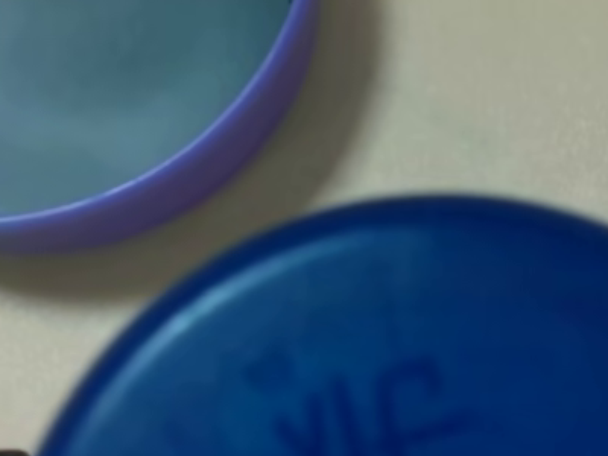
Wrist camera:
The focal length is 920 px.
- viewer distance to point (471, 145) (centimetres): 22.7
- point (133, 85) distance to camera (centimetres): 23.6
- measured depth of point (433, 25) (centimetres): 23.4
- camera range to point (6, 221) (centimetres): 18.9
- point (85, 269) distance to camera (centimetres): 22.6
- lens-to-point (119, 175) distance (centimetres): 23.1
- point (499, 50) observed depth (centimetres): 23.2
